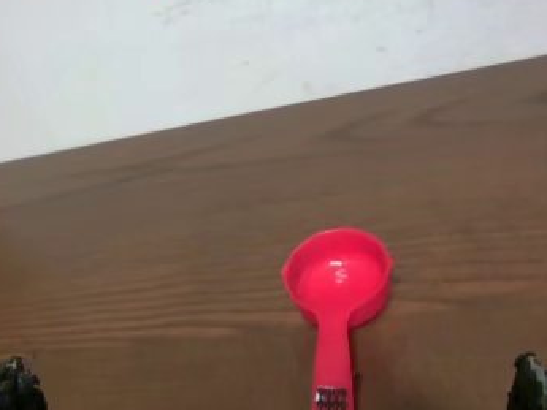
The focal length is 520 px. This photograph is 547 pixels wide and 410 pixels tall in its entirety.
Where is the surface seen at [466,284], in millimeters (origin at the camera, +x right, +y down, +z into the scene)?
(118, 48, 312)

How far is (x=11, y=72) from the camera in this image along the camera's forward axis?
24.32 inches

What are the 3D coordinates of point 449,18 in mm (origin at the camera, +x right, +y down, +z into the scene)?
(184, -196, 539)

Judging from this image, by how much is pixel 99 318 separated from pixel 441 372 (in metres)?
0.238

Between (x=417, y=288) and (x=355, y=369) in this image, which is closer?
(x=355, y=369)

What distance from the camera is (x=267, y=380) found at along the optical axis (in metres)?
0.290

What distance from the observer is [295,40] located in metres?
0.567

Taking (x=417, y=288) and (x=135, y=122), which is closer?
(x=417, y=288)

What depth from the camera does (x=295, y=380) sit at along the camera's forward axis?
0.934 feet

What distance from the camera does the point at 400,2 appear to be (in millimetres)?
535

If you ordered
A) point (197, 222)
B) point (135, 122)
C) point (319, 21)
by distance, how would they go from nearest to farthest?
point (197, 222) < point (319, 21) < point (135, 122)

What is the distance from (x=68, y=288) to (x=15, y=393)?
1.122 feet

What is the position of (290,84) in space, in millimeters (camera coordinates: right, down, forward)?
(20, -138, 595)

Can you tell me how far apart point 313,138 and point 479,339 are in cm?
29.4

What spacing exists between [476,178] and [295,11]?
274mm

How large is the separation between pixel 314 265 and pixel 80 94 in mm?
429

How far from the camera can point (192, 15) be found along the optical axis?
0.563m

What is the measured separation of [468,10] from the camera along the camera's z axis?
533 millimetres

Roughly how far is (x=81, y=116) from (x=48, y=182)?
3.85 inches

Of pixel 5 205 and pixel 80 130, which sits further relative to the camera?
pixel 80 130

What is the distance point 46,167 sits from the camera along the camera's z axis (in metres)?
0.636

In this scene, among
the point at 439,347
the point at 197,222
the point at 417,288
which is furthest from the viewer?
the point at 197,222

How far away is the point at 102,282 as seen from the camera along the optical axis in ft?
1.336
